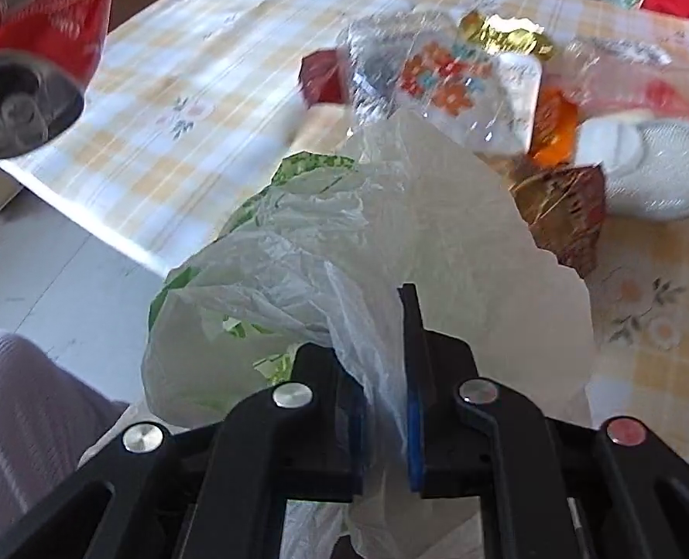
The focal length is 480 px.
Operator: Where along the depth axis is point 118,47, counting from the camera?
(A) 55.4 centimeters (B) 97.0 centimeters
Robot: A
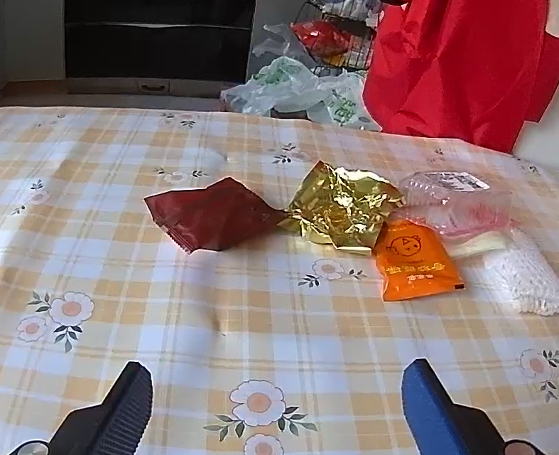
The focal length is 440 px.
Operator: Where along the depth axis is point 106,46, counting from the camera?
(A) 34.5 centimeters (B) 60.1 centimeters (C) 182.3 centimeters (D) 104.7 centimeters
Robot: C
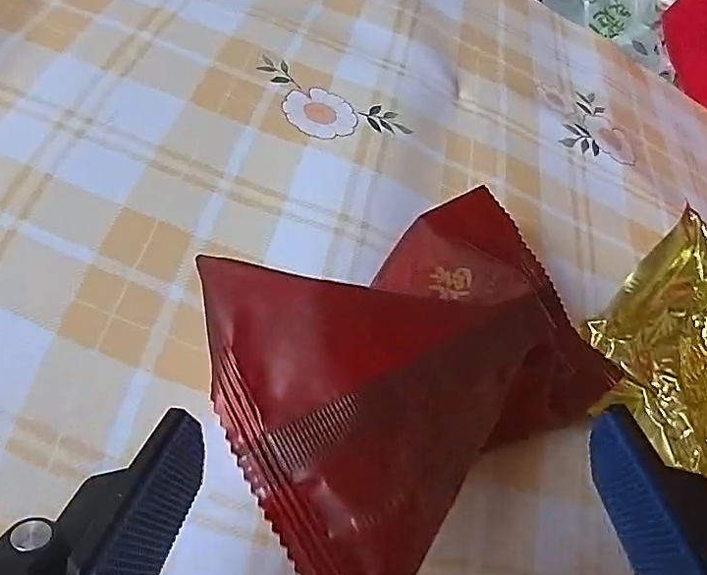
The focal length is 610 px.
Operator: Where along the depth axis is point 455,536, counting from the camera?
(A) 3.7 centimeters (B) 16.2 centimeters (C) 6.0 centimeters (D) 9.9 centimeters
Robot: B
